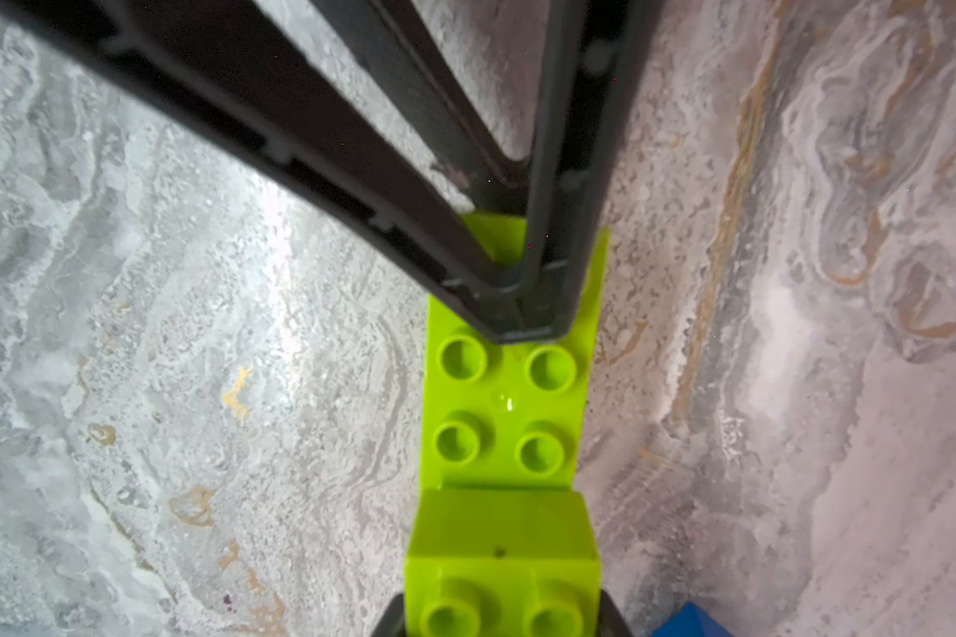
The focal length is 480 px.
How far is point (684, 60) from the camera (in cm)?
10.8
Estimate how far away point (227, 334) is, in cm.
13.6
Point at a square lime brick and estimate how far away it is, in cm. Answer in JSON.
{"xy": [504, 566], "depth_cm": 7.8}
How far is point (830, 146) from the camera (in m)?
0.111
